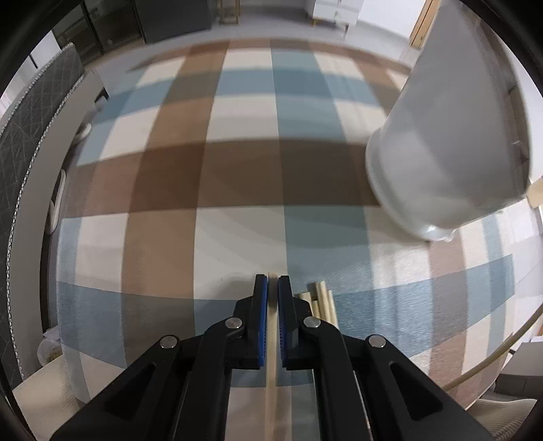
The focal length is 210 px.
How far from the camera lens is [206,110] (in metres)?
0.169

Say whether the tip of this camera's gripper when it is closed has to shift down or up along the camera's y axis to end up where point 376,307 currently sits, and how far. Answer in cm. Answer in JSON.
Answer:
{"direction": "down", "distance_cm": 1.9}

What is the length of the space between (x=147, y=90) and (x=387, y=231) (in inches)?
11.83

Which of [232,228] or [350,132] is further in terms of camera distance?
[350,132]

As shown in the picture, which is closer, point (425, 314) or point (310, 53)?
point (425, 314)

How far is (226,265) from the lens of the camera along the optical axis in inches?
5.19

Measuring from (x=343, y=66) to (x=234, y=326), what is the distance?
0.317 metres

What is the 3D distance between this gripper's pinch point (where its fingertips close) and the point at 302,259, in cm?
2.7

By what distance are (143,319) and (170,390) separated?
9.3 centimetres

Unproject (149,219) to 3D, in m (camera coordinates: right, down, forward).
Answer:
(-0.091, -0.009, 0.138)

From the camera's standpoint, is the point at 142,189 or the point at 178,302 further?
the point at 142,189

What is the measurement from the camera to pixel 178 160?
0.152m

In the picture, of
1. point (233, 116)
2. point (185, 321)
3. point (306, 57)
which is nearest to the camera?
point (185, 321)

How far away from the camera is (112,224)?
5.31 inches

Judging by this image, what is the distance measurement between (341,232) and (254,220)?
6.1 centimetres

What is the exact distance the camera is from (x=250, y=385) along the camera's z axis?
0.110 metres

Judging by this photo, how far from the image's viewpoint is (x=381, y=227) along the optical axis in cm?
14.4

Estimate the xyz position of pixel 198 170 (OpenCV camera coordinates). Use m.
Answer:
(-0.056, -0.047, 0.150)

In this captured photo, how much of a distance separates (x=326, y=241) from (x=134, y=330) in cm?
15.2

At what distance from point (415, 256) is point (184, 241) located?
177mm

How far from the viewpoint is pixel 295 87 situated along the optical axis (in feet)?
0.602

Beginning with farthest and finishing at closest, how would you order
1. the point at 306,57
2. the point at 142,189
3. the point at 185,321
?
the point at 306,57, the point at 142,189, the point at 185,321

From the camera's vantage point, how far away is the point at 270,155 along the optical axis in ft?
0.511

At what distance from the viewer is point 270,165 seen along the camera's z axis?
15.3cm

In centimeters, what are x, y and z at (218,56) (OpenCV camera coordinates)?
(-7.0, -23.5, 20.2)

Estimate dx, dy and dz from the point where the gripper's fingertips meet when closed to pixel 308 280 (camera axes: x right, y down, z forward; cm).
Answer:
(2.5, -0.3, 0.1)

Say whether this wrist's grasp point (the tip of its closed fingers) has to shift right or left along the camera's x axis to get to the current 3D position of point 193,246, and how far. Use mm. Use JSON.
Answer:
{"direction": "left", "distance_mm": 51}
